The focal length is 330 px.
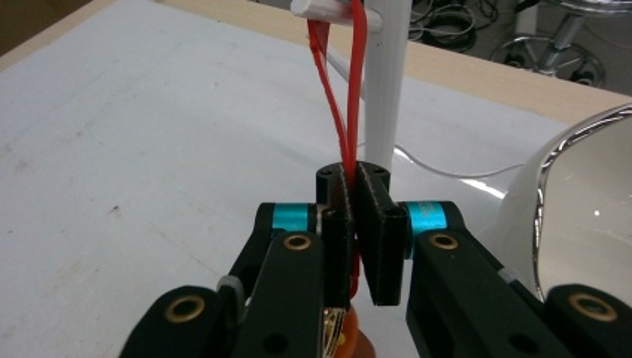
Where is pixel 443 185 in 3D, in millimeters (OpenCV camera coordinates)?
(91, 5, 231)

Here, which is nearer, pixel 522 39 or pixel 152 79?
pixel 152 79

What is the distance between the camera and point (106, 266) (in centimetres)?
23.7

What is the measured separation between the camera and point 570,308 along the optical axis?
0.174ft

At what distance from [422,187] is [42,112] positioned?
39.8 centimetres

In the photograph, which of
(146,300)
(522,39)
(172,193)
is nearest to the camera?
(146,300)

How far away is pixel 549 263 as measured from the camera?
0.637 ft

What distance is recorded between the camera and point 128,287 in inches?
8.90

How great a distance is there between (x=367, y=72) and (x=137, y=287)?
0.208 metres

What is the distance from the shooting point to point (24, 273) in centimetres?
24.1

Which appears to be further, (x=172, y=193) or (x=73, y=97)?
(x=73, y=97)

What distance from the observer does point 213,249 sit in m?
0.235

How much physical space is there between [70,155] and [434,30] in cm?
138.1

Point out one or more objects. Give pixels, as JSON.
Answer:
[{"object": "red cord", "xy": [351, 112]}]

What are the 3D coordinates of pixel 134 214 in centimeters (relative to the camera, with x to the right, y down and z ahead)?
(-14.6, 2.9, 26.0)

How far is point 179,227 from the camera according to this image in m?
0.248

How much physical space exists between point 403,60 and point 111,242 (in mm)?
244

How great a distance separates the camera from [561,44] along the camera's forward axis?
0.897 metres
